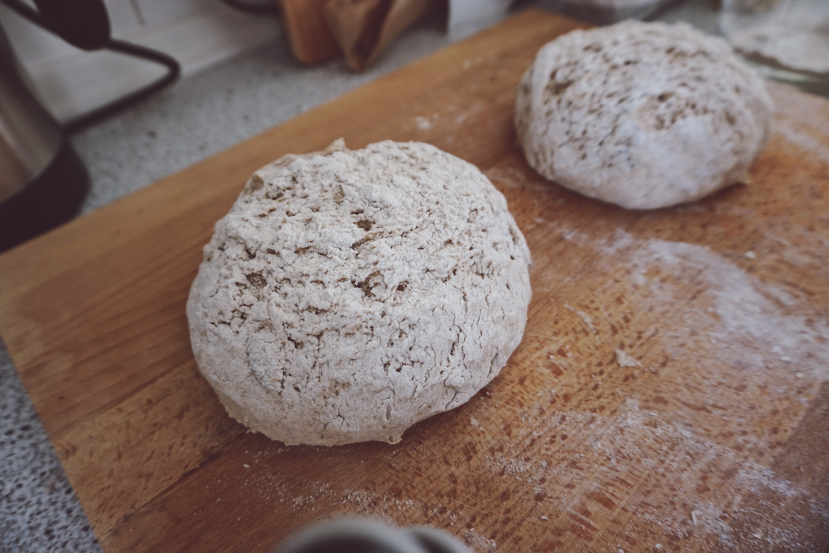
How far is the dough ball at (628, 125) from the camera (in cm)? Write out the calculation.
Edge pixels: (514, 113), (772, 113)
Actual size: about 17.3 cm
Size in the image = 772 - 514 = 258 px
Focal length: about 550 px
Depth = focal length * actual size / size in the image = 550 * 17.3 / 258 = 36.9 cm
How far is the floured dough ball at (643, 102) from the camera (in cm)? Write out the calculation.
Edge pixels: (515, 114), (771, 114)
Actual size: about 17.2 cm
Size in the image = 771 - 515 = 256 px
Depth = focal length * actual size / size in the image = 550 * 17.2 / 256 = 37.0 cm
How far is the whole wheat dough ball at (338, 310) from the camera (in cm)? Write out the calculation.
Edge pixels: (189, 292), (532, 292)
Actual size: about 17.0 cm
Size in the image = 532 - 189 = 343 px
Depth = focal length * actual size / size in the image = 550 * 17.0 / 343 = 27.3 cm
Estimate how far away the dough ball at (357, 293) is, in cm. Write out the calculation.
Edge pixels: (188, 295), (531, 295)
Actual size: about 17.0 cm
Size in the image = 531 - 188 = 343 px
Depth = focal length * actual size / size in the image = 550 * 17.0 / 343 = 27.3 cm
